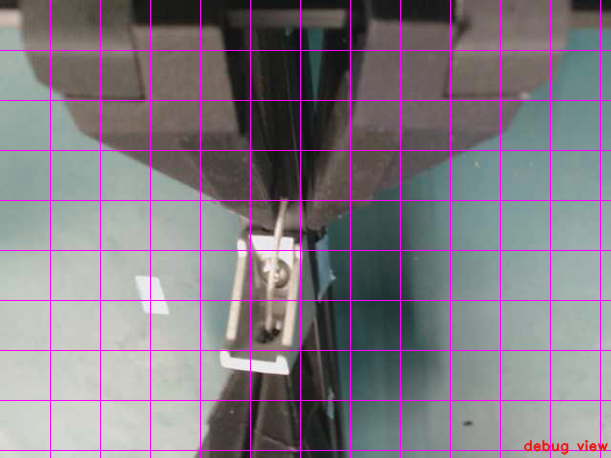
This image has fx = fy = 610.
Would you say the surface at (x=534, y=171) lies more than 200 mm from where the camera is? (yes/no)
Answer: No.
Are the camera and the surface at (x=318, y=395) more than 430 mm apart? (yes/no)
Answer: No.
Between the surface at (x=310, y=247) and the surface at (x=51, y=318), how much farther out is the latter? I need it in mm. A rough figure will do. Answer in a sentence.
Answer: The depth of the surface at (x=51, y=318) exceeds that of the surface at (x=310, y=247) by 92 mm.
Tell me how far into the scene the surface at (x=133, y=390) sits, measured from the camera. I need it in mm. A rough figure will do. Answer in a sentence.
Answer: Relative to the camera, the surface at (x=133, y=390) sits at a depth of 276 mm.
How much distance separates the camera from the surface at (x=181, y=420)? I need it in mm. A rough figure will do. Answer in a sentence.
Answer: The image puts the surface at (x=181, y=420) at a depth of 279 mm.
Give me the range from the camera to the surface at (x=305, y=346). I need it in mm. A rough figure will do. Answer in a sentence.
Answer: Relative to the camera, the surface at (x=305, y=346) sits at a depth of 185 mm.
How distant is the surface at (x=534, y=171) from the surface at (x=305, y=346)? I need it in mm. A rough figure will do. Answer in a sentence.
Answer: A straight line from the surface at (x=305, y=346) to the surface at (x=534, y=171) would be 91 mm long.
